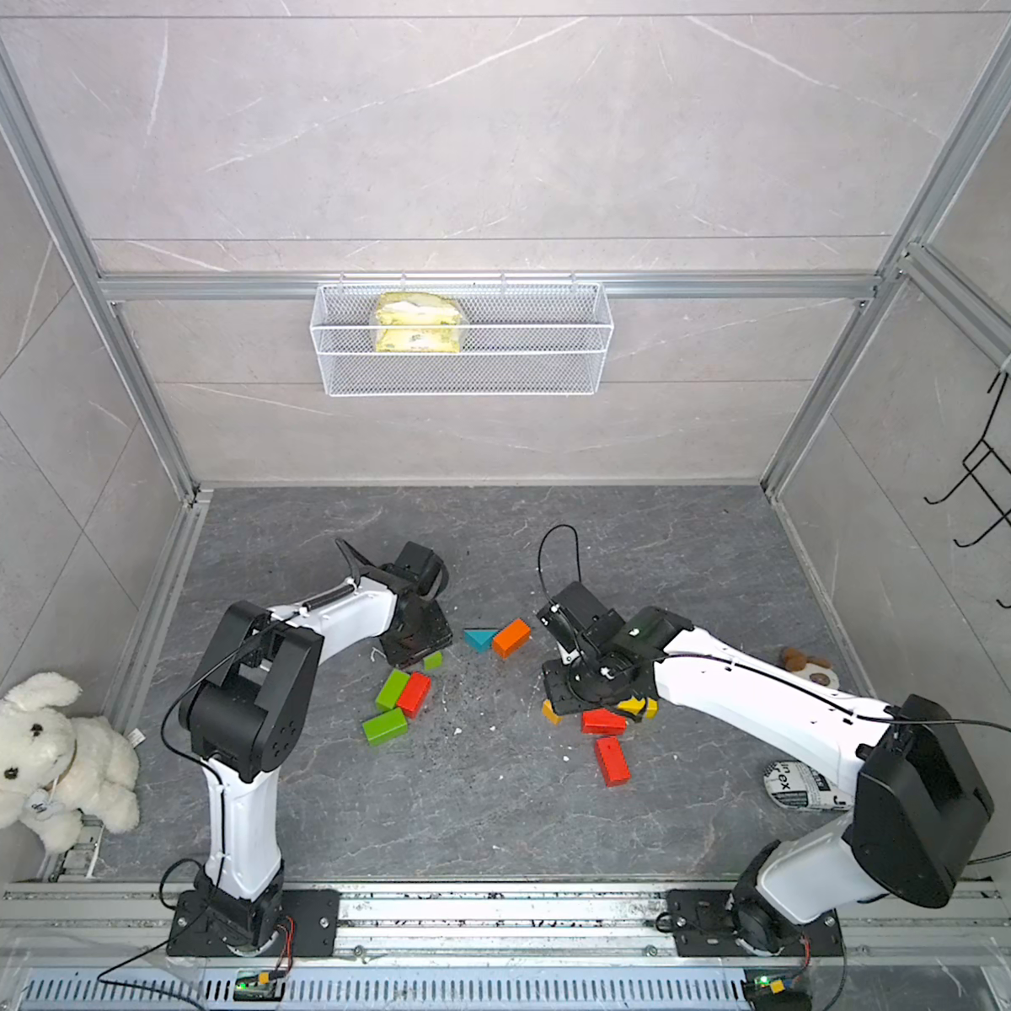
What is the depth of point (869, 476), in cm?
101.2
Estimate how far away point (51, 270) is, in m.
0.863
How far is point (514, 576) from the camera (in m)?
1.097
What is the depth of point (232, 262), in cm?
92.2
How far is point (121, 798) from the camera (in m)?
0.817
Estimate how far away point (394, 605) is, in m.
0.717
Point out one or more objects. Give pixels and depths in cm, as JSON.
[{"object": "orange block", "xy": [513, 637], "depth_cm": 98.1}, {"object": "green block", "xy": [378, 730], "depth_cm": 88.8}, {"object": "red block vertical", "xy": [613, 765], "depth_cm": 86.3}, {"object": "white wire mesh basket", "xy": [521, 338], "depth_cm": 91.6}, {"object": "white plush dog toy", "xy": [24, 760], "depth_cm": 71.0}, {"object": "yellow bag in basket", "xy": [408, 323], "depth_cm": 89.2}]
